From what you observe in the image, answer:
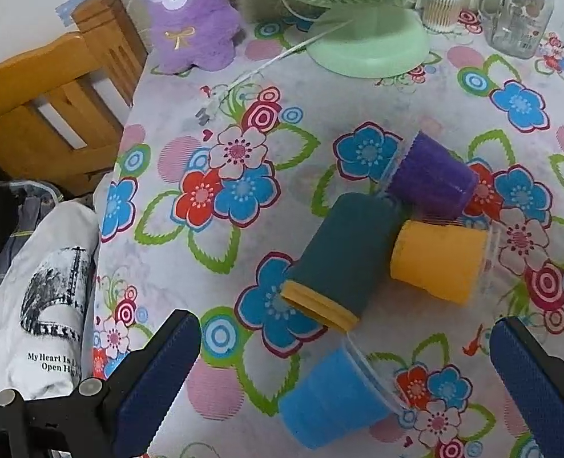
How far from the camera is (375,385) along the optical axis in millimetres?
212

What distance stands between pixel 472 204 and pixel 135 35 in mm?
553

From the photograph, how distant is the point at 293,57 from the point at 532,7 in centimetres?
34.4

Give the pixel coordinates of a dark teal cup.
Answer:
[344,254]

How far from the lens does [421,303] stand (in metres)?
0.29

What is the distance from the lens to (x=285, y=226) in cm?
34.9

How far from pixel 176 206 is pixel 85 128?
44.0cm

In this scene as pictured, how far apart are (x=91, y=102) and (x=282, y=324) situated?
1.861 ft

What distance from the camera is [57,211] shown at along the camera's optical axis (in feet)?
1.96

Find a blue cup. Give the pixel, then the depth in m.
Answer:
[333, 393], 0.222 m

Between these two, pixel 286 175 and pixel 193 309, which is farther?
pixel 286 175

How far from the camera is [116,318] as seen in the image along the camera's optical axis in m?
0.34

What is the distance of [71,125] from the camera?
0.63 meters

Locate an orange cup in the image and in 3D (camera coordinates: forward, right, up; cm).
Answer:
(438, 260), at (24.8, 11.9, -2.6)

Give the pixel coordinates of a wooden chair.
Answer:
(32, 112)

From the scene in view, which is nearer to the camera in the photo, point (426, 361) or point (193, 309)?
point (426, 361)

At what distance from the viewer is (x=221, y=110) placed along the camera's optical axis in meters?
0.43

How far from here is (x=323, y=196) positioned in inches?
13.93

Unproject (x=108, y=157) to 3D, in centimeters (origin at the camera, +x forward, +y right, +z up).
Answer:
(72.9, -40.5, 15.6)

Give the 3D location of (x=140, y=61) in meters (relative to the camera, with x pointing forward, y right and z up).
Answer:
(0.506, -0.247, 0.271)

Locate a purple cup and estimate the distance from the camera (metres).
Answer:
[430,180], 0.280 metres

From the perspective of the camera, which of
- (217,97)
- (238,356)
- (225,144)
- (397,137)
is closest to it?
(238,356)
